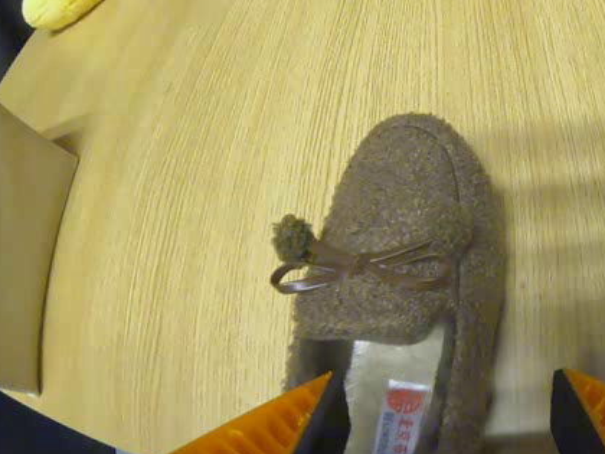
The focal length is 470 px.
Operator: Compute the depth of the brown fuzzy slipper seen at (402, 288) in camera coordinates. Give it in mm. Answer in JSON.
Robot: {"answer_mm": 177}
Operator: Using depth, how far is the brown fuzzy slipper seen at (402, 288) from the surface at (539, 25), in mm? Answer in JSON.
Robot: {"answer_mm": 251}
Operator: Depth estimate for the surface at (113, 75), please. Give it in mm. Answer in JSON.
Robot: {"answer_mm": 496}
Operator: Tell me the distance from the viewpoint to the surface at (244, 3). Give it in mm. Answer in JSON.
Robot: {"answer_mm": 439}
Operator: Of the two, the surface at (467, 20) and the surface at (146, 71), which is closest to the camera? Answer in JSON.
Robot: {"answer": "surface at (467, 20)"}
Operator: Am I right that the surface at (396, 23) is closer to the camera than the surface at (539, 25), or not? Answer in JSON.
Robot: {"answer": false}
